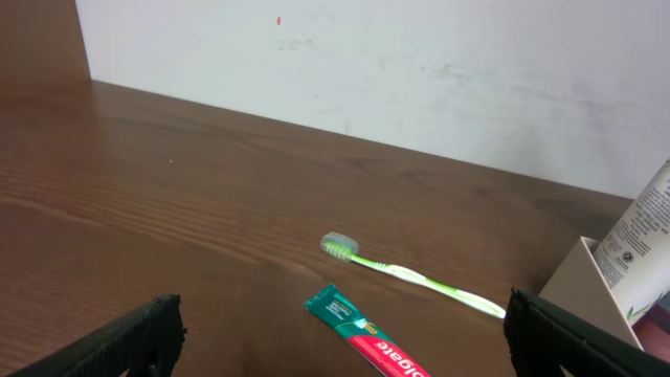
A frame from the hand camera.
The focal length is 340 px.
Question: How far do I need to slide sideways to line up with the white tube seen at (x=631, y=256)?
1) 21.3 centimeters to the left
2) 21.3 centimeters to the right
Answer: 2

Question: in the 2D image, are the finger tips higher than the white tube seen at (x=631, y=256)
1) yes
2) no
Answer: 2

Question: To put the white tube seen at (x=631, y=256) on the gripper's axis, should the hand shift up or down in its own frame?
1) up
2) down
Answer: 2

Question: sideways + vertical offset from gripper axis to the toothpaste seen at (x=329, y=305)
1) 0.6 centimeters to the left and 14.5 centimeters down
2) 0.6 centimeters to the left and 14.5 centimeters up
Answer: 1

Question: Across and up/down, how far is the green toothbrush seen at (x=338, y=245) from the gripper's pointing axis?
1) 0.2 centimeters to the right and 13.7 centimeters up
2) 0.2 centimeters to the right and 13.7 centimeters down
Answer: 2

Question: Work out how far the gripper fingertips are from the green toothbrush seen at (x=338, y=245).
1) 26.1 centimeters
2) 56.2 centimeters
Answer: 1

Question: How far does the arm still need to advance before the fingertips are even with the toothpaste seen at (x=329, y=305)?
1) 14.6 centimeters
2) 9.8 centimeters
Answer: 1

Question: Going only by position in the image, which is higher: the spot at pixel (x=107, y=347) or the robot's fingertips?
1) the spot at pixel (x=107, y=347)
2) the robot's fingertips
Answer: 2

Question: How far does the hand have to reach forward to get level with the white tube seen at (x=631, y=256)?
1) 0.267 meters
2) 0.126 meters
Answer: 2

